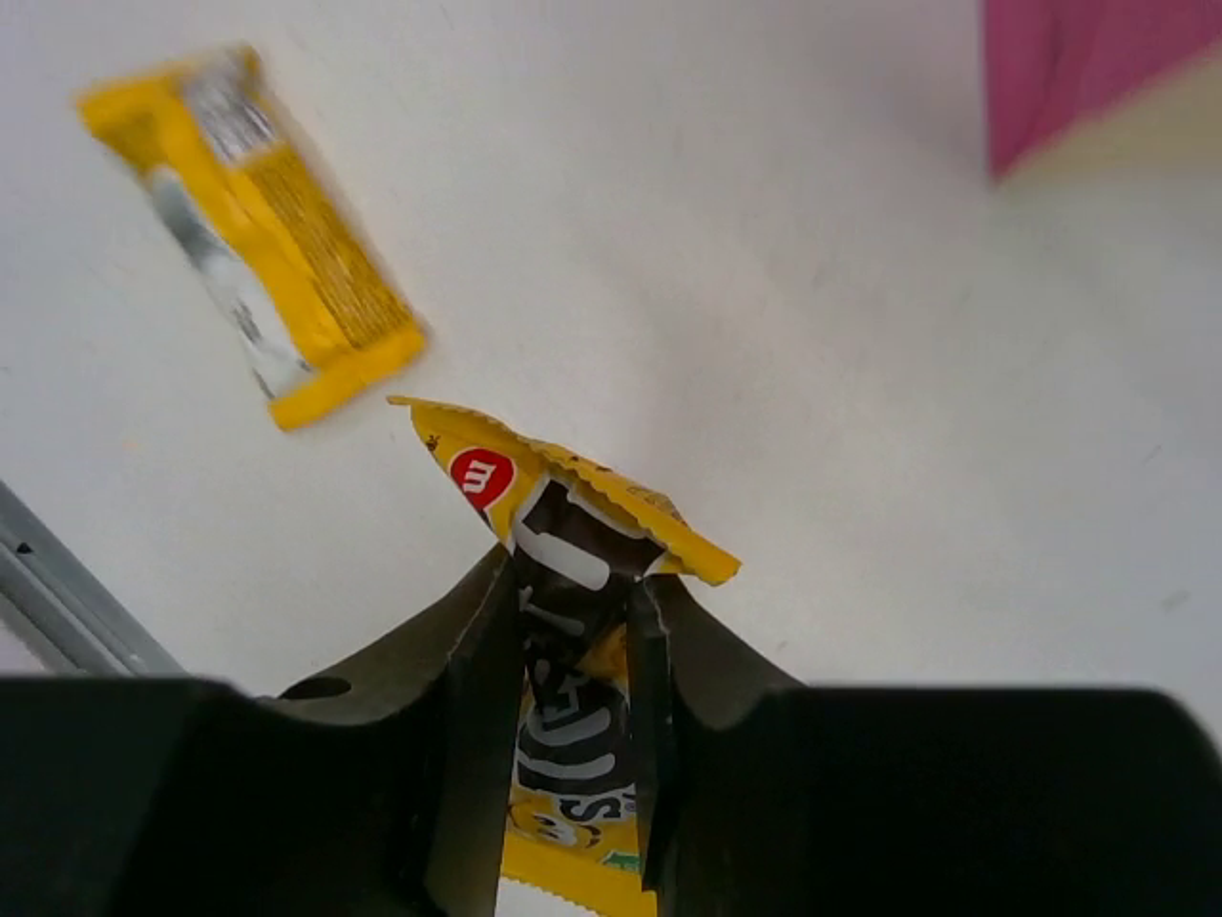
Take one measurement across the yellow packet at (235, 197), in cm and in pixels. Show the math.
Physical size ≈ 12.7 cm
Edges: (158, 68), (354, 394)
Size in pixels = √((354 − 158)² + (394 − 68)²) = 380 px
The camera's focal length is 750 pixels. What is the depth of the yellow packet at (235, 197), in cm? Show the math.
Distance from the camera = focal length × physical size / size in pixels = 750 × 12.7 / 380 = 25.1 cm
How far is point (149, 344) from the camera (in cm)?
28.3
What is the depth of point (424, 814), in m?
0.063
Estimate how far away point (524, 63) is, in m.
0.253
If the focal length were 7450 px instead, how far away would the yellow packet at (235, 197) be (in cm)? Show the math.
Distance from the camera = focal length × physical size / size in pixels = 7450 × 12.7 / 380 = 249.0 cm
